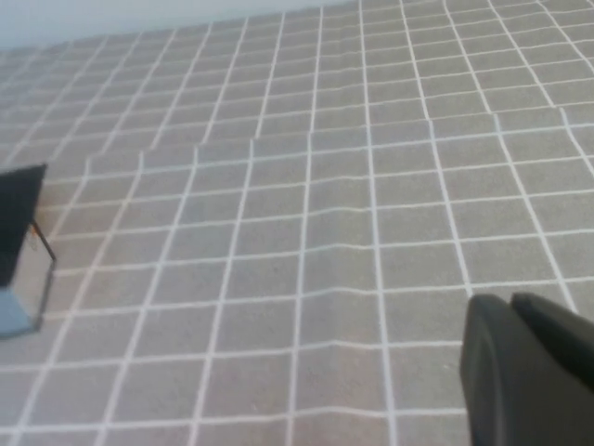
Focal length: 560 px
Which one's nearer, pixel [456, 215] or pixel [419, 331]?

pixel [419, 331]

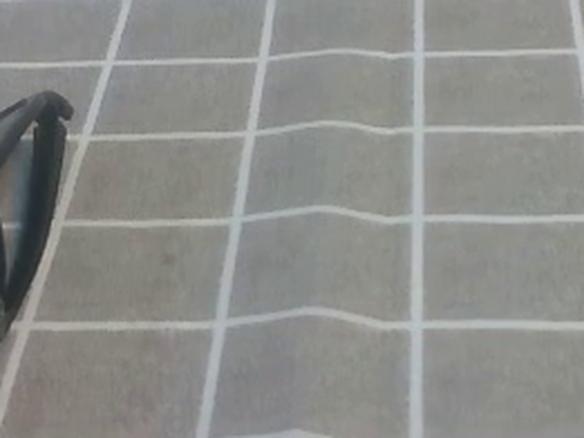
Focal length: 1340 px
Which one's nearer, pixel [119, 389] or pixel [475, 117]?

pixel [119, 389]

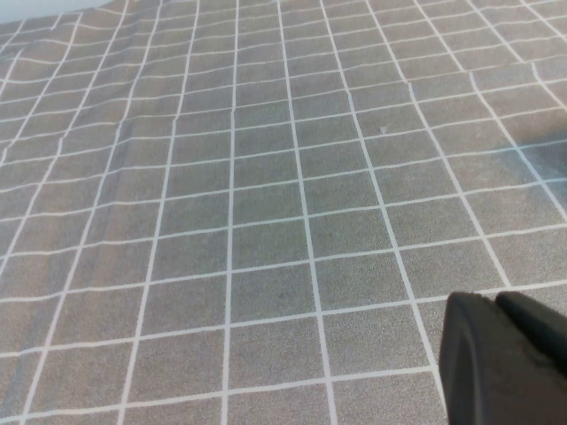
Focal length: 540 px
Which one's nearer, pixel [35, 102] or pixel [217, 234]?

pixel [217, 234]

